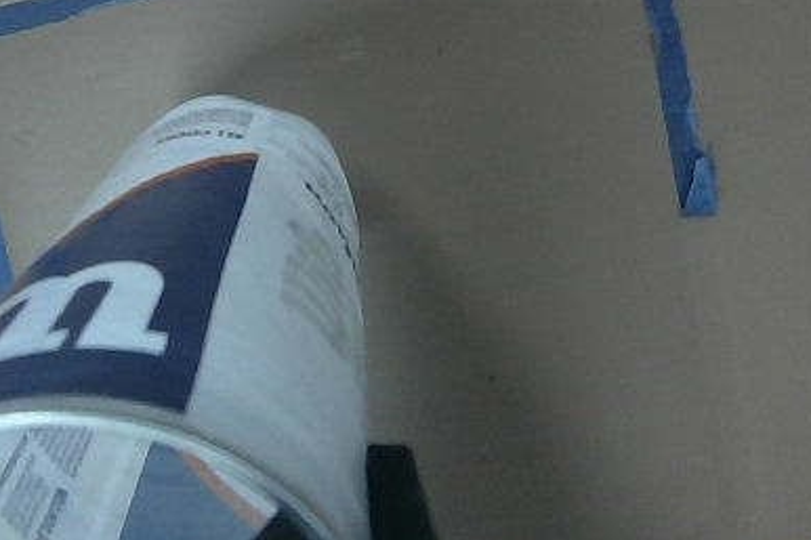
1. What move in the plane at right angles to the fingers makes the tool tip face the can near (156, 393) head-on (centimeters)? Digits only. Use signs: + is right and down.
-2.8, -2.9
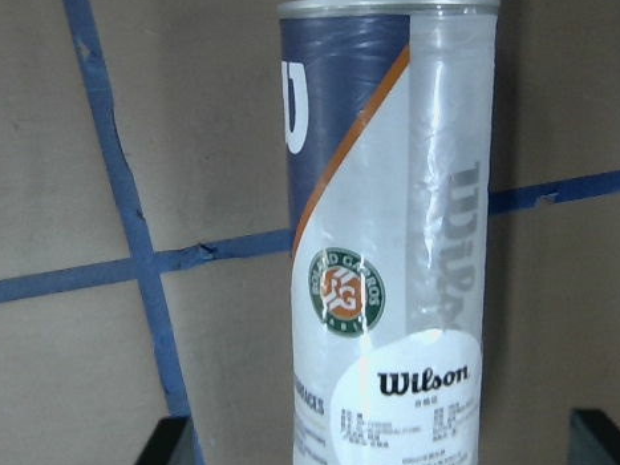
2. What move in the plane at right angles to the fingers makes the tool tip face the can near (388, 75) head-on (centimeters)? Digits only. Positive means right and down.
+0.5, -9.5
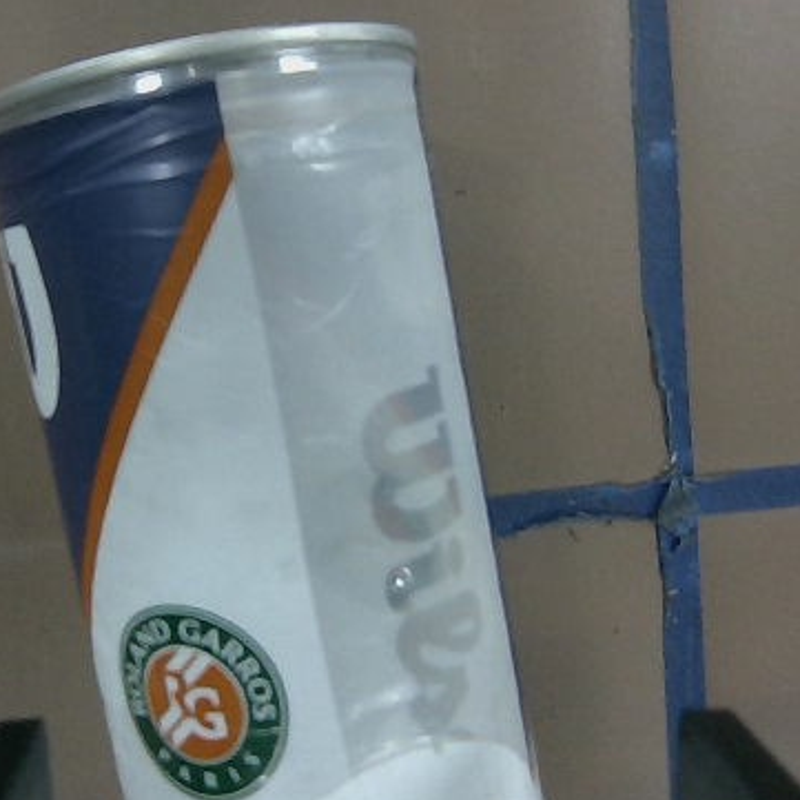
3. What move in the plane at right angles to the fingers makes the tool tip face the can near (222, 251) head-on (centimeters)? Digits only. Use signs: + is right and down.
-2.0, -7.6
